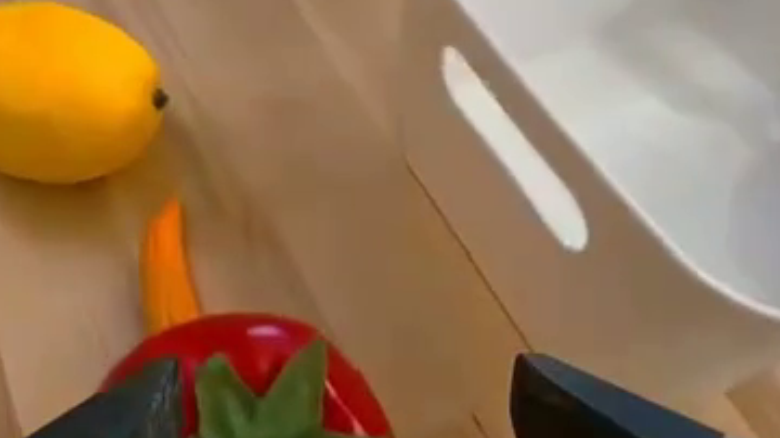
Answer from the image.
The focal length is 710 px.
1. If this photo were cropped to just its right half, would most of the yellow lemon @ (44,89) survive the crop?
no
2. Turning the image 90 degrees counterclockwise, in which half would the white basket @ (635,33) land, bottom or top?
top
